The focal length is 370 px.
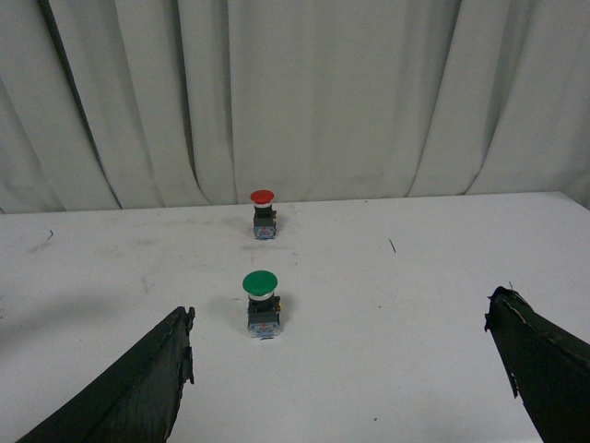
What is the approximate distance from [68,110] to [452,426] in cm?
68.8

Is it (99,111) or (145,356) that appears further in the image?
(99,111)

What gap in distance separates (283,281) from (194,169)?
293 millimetres

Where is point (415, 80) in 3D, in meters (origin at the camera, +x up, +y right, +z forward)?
(0.231, 0.190, 0.581)

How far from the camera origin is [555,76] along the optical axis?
0.573 m

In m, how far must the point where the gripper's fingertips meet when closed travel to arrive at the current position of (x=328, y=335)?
0.349

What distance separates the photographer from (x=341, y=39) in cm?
54.0

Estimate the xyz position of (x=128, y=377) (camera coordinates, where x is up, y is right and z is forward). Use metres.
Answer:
(-0.030, -0.033, 0.071)

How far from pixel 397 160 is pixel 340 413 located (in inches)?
18.08

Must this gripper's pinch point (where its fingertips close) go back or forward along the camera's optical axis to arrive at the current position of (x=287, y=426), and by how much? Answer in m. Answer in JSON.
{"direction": "forward", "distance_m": 0.239}

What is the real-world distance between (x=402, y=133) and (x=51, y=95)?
577 millimetres

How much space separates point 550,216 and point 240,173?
1.844ft

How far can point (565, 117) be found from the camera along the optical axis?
0.619 m

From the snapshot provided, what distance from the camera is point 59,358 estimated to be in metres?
0.415

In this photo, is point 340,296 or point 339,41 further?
point 339,41

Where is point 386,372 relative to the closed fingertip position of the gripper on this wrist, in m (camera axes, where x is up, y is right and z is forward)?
(-0.132, 0.088, 0.286)

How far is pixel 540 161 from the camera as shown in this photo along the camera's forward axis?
2.199 ft

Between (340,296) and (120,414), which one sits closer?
(120,414)

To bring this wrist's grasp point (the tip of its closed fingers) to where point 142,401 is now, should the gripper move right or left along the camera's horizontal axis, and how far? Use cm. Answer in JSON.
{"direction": "left", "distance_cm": 3.9}

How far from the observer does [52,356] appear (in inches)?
16.41

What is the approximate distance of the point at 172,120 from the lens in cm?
59.9

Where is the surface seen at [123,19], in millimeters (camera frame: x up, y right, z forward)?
(287, -241, 506)

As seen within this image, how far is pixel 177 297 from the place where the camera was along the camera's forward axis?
0.496 m

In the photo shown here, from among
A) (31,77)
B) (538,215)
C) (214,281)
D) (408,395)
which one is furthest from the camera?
(538,215)

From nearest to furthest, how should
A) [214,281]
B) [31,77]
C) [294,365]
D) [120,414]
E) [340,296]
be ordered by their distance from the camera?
[120,414], [294,365], [340,296], [214,281], [31,77]

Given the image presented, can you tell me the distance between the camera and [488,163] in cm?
66.7

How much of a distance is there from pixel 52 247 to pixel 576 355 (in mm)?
709
